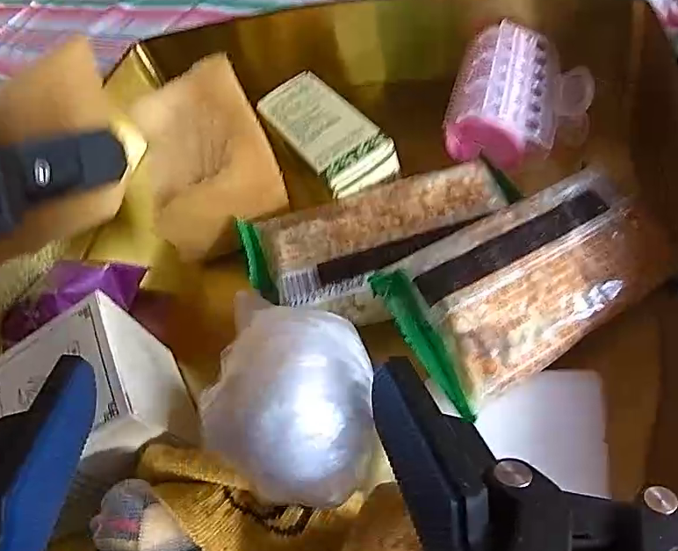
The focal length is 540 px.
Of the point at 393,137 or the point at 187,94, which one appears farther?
the point at 393,137

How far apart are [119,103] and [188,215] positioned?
10.7cm

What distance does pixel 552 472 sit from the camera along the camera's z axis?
133 mm

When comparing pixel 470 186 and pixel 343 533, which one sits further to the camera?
pixel 470 186

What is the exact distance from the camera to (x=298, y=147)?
0.215 m

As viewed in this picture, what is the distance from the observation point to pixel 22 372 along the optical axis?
15.2cm

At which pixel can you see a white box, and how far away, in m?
[8, 380], 0.152 m

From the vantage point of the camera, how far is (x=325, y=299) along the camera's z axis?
180 mm

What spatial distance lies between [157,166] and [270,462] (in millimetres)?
143

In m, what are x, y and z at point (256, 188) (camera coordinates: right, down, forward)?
(-0.031, -0.033, 0.203)

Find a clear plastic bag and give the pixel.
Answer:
[294,424]

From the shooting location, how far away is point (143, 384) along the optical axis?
0.500ft

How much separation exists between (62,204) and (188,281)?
88 mm

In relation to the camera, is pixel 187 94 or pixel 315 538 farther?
pixel 187 94

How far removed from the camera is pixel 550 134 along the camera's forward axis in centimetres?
19.8

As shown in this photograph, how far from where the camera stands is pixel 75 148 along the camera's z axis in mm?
139

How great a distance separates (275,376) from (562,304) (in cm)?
8.6

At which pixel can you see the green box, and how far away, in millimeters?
(328, 136), 214 millimeters

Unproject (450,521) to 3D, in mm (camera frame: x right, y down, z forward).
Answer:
(18, 38, 76)

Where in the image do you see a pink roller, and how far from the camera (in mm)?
(501, 93), 201 mm

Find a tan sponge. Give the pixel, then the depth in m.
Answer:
[208, 153], 0.209 m

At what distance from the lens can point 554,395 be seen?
0.485 feet
